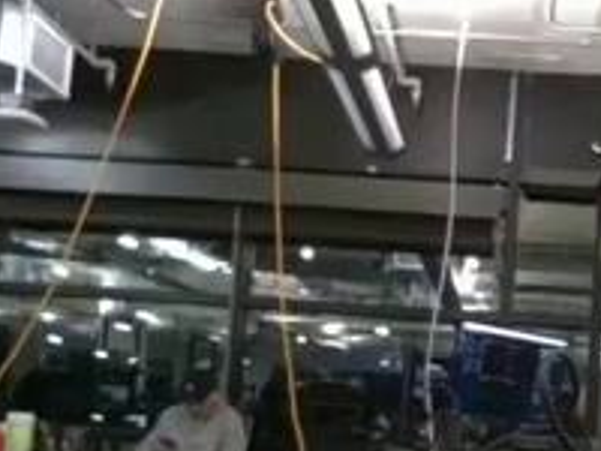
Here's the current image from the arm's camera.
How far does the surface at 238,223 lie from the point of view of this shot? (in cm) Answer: 521.2 centimeters.
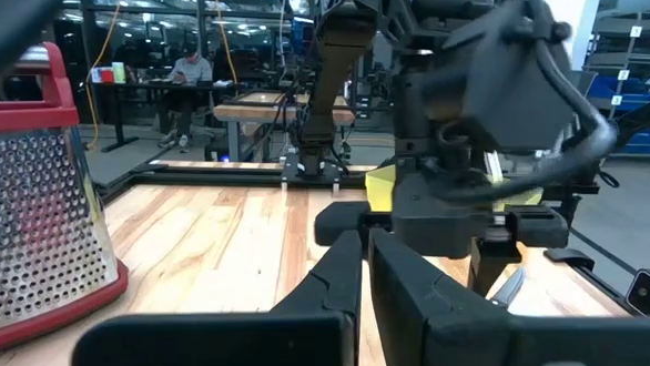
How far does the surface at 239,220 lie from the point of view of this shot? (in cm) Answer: 60.8 centimeters.
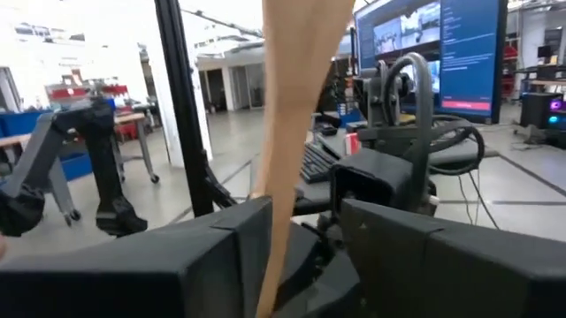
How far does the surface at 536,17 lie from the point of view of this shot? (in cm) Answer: 413.5 centimeters.
